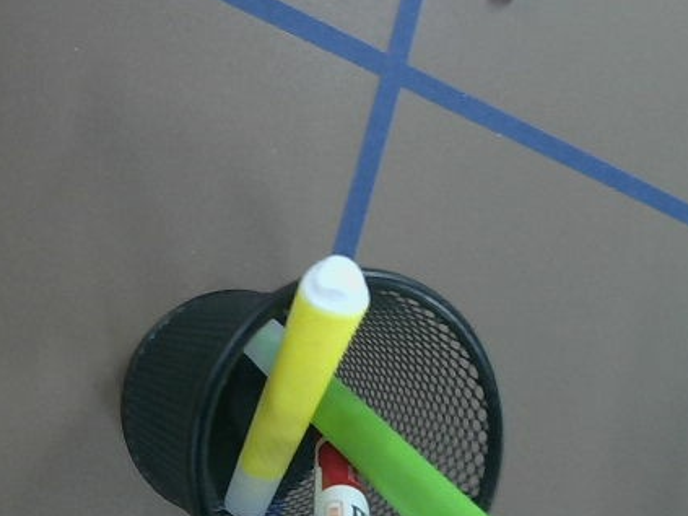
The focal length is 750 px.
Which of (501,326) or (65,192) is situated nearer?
(65,192)

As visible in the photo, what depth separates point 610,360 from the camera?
14.29 inches

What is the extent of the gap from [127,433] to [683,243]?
287 millimetres

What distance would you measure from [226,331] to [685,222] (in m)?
0.284

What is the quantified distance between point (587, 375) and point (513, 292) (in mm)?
58

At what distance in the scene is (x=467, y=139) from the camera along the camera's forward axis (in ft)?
1.084

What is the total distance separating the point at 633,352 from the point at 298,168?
0.630ft

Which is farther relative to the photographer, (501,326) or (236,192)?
(501,326)

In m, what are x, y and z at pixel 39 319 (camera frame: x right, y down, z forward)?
(-0.101, 0.021, 0.245)

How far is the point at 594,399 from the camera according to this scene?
358 mm

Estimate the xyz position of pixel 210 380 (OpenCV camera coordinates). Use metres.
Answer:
(-0.031, 0.029, 0.175)

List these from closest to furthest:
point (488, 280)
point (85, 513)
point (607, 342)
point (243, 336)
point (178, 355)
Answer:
point (243, 336) → point (178, 355) → point (85, 513) → point (488, 280) → point (607, 342)

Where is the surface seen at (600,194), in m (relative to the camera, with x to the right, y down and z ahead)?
(0.120, -0.030, 0.365)

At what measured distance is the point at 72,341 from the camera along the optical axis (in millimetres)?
250

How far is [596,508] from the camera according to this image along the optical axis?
1.165ft

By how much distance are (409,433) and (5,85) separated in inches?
6.88

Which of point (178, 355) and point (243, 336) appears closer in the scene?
point (243, 336)

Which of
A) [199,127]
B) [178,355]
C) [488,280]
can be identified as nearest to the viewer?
[178,355]

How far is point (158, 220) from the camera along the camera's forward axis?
0.871 ft

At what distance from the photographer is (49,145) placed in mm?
249

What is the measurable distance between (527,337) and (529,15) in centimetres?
14.4

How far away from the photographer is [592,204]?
362 mm

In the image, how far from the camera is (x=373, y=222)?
0.307m
